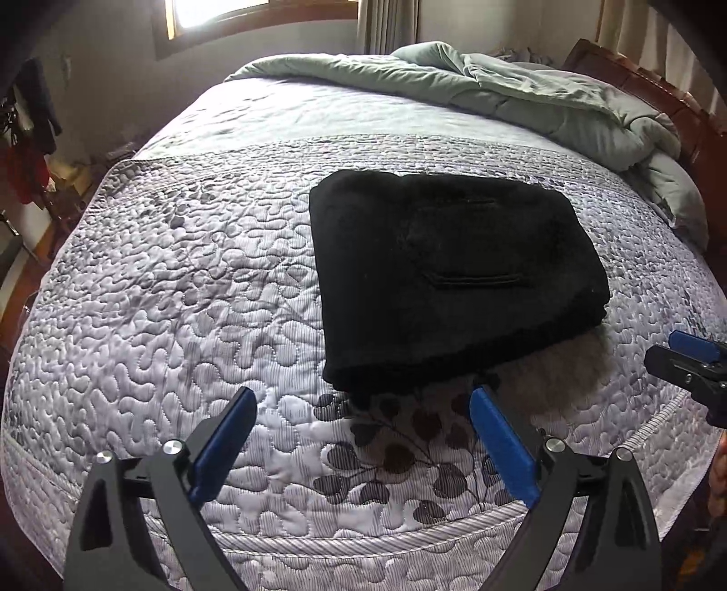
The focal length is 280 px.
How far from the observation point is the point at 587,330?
0.746 ft

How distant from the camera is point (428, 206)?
235 mm

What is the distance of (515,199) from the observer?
0.785ft

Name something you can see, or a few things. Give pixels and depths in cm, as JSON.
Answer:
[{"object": "black pants", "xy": [454, 277], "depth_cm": 20.8}, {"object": "quilted bed", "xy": [172, 282], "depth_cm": 24.3}]

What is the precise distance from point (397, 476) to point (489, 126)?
827 millimetres

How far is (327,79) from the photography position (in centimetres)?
80.8

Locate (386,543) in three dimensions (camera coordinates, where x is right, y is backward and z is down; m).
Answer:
(0.016, -0.139, 0.158)

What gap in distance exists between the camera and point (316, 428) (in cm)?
18.1

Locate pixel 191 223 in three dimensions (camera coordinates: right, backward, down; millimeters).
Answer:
(-224, -302, -112)

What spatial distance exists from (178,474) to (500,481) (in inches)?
8.09

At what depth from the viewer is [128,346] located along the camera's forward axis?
7.75 inches

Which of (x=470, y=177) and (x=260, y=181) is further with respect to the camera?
(x=260, y=181)

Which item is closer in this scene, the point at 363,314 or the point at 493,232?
the point at 363,314

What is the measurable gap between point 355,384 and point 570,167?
695 millimetres

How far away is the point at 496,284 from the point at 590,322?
12.4 centimetres

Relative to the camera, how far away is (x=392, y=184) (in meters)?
0.238

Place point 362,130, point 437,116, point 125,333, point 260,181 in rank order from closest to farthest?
point 125,333 → point 260,181 → point 362,130 → point 437,116

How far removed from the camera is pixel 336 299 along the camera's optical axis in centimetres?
18.5
